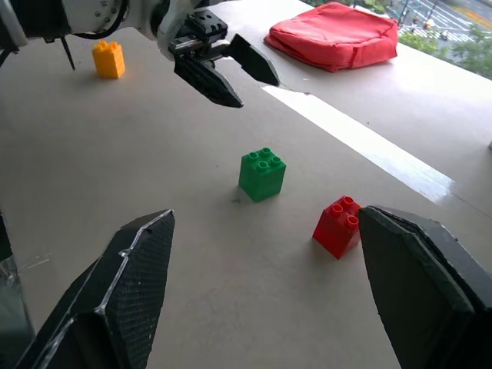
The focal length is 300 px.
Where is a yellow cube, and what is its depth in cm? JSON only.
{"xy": [109, 59], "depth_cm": 41.6}
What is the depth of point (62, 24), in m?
0.265
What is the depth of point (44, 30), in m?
0.260
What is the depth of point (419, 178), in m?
0.332
